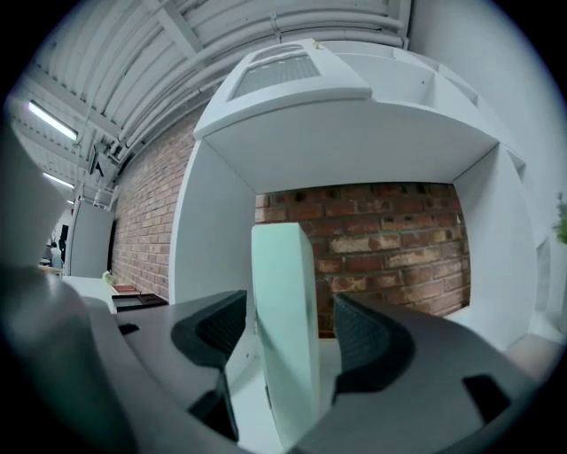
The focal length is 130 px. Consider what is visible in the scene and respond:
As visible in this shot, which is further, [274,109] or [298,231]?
[274,109]

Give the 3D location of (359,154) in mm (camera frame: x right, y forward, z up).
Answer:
(155, 246, 158)

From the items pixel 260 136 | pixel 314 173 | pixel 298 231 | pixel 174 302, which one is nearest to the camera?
pixel 298 231

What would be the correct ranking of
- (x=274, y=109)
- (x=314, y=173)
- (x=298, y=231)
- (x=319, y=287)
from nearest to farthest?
1. (x=298, y=231)
2. (x=274, y=109)
3. (x=314, y=173)
4. (x=319, y=287)

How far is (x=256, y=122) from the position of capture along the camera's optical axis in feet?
0.59

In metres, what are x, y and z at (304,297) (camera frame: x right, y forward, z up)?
(0.014, 0.103, -0.057)

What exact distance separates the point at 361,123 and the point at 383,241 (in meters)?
0.34

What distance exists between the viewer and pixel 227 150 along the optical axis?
0.23 metres

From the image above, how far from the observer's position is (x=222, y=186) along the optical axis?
0.858 ft

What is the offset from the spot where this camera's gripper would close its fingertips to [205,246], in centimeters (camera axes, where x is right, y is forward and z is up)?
(-13.3, 10.0, 2.3)

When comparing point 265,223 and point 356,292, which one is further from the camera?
point 265,223

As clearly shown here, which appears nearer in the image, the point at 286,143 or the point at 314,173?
the point at 286,143

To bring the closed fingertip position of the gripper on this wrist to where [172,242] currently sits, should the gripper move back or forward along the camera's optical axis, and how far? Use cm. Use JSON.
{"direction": "forward", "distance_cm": 4.8}

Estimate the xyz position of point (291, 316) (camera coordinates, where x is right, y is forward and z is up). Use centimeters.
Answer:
(0.3, 9.1, -6.6)

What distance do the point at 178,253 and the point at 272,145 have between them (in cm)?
24.1

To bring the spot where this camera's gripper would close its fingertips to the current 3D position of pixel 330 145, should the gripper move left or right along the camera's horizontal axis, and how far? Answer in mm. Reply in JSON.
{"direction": "right", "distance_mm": 92}

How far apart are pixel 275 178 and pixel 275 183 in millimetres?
23

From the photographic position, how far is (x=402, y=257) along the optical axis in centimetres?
33.7

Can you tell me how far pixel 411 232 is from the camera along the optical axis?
0.34 meters

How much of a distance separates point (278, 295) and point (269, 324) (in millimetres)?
23

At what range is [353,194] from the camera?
41.4 cm

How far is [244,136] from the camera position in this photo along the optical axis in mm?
205

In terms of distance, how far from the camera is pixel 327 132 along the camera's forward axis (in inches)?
7.86

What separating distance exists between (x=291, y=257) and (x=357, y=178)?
33.6cm

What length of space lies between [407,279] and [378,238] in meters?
0.16

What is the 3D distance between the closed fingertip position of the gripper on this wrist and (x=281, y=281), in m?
0.01

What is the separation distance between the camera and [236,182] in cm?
31.2
